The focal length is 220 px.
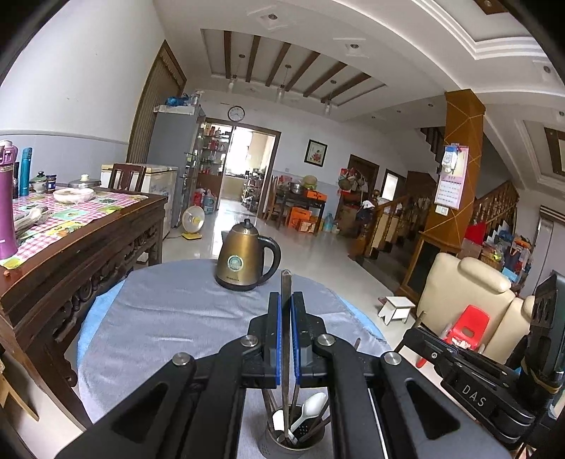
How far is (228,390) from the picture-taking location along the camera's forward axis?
54 millimetres

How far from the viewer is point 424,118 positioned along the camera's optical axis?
9.791 feet

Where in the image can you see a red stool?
[466,321]

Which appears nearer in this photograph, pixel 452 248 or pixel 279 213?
pixel 452 248

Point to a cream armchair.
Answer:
(470, 293)

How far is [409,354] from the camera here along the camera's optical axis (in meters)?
1.349

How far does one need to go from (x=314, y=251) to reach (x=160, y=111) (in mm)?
3167

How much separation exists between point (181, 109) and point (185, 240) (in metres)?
1.831

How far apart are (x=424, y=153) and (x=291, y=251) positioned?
177.35 inches

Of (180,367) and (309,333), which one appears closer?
(180,367)

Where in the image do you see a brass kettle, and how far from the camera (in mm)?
[244, 260], 689 mm

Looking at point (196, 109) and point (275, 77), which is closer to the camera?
point (196, 109)

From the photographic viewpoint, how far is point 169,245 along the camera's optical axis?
2.316 metres

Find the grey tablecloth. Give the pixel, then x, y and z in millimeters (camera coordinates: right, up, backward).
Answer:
(170,318), at (-289, -196, -482)

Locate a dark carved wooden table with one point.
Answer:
(71, 254)

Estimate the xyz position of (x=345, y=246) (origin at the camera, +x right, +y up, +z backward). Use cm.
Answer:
(126.2, -8.3, -419.6)

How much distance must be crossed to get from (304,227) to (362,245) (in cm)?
143.9

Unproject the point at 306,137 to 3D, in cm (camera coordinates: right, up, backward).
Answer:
(56.2, 243.0, -459.4)

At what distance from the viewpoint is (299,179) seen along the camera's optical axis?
15.890ft

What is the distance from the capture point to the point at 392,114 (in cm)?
344.0

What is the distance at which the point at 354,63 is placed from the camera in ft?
6.251

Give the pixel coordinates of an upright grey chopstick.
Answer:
(285, 279)

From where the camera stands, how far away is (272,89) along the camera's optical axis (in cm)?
346.8
